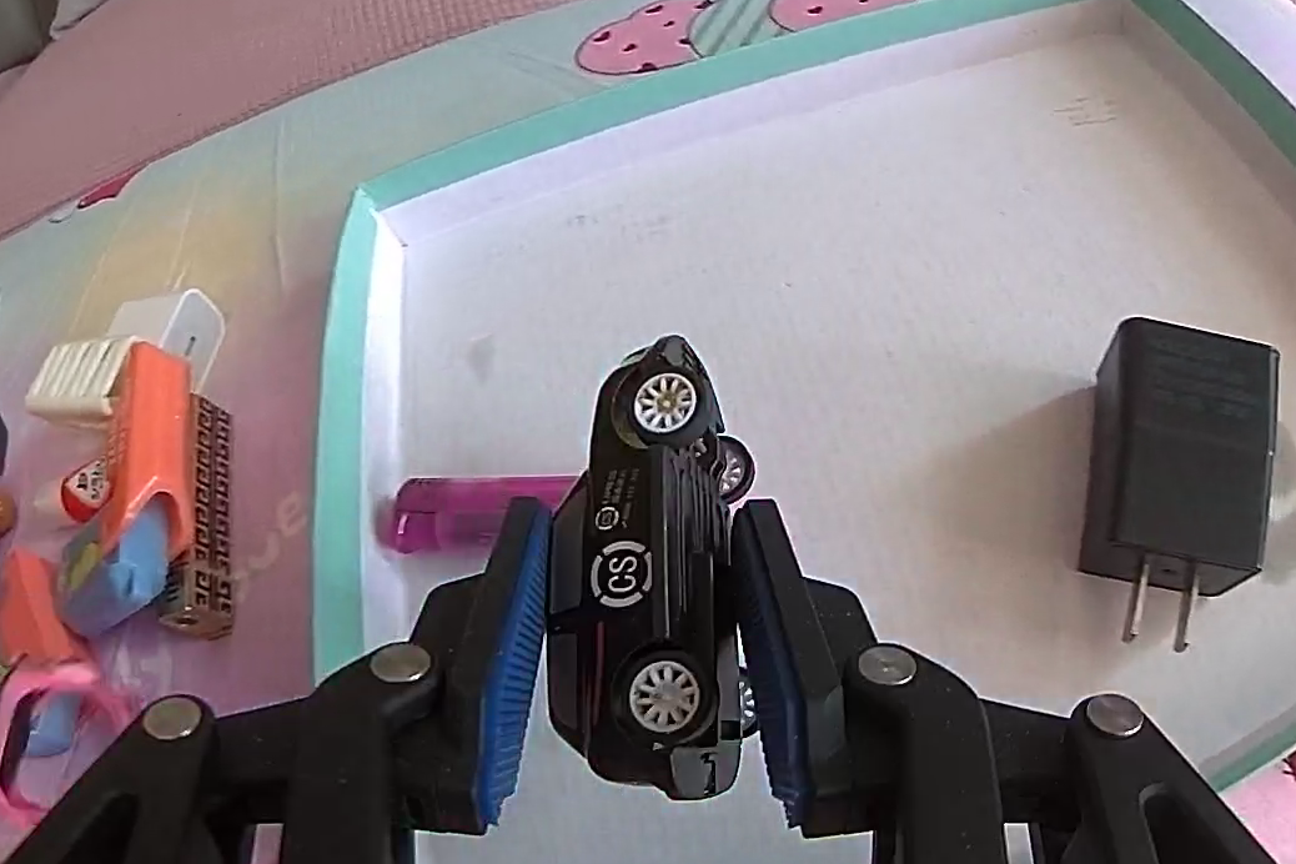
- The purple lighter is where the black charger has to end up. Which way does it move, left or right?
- Left
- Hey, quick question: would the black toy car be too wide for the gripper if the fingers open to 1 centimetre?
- Yes
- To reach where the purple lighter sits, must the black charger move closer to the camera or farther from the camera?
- Farther
